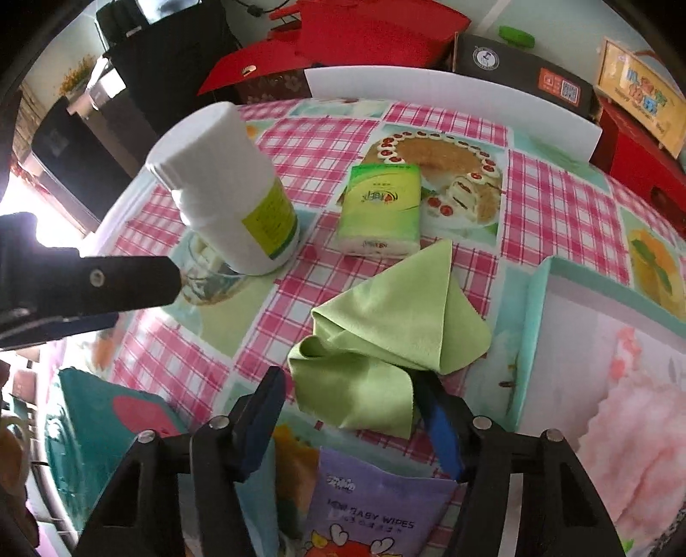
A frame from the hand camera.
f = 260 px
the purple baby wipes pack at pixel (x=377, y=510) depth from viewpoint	9 centimeters.
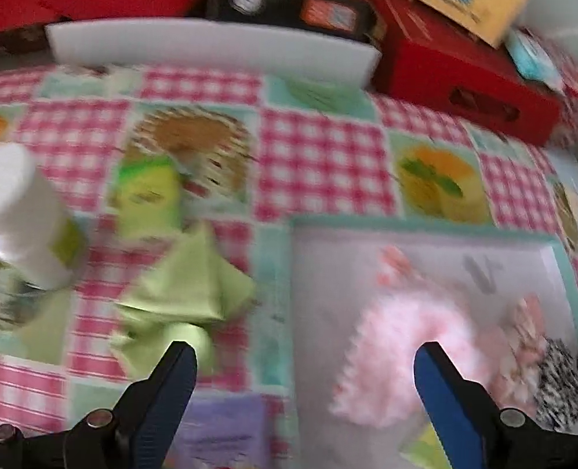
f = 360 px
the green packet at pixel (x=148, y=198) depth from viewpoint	24 centimeters.
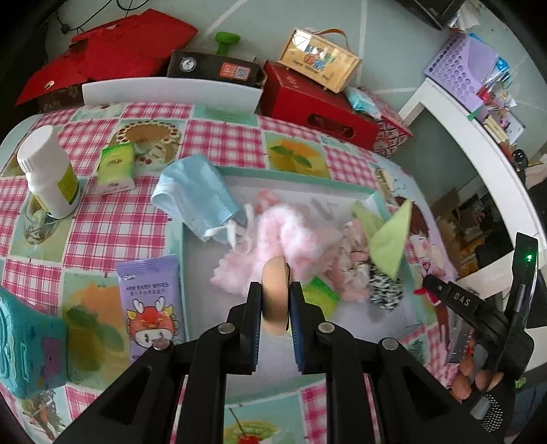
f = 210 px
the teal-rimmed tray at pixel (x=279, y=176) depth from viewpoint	26 centimeters.
